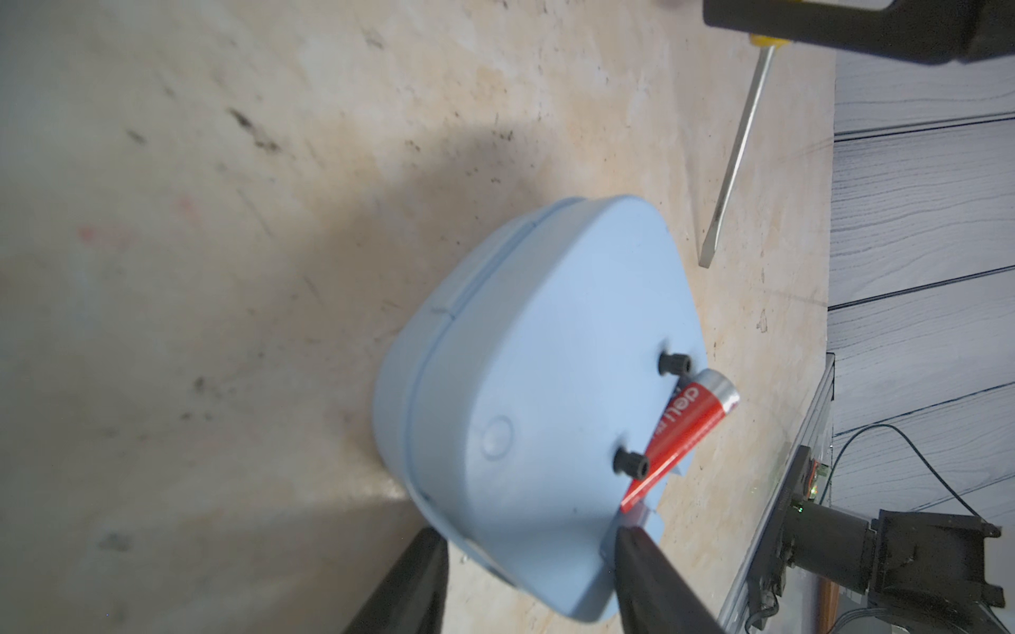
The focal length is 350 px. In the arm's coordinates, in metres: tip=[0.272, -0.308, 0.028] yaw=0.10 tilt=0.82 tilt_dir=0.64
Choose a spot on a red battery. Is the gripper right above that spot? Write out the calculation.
Red battery: pixel (703, 403)
Where the gripper would land: (520, 537)
Offset right in the picture ≈ 0.045 m
Offset up in the picture ≈ 0.031 m
Picture right, in the arm's axes = (cos(yaw), sin(yaw)) = (cos(0.10), sin(0.10)) = (0.995, 0.100)
Picture up, in the arm's axes = (-sin(yaw), cos(yaw)) = (-0.100, 0.995)
Move = offset right × picture right + offset up × picture up = 0.045 × (0.995, 0.100) + 0.031 × (-0.100, 0.995) = (0.042, 0.035) m
Goal = tip + move = (0.272, -0.308) + (0.042, 0.035) = (0.314, -0.273) m
Length of the move = √(0.042² + 0.035²) = 0.055 m
Lined up (within 0.02 m)? 0.055 ≥ 0.02, so no
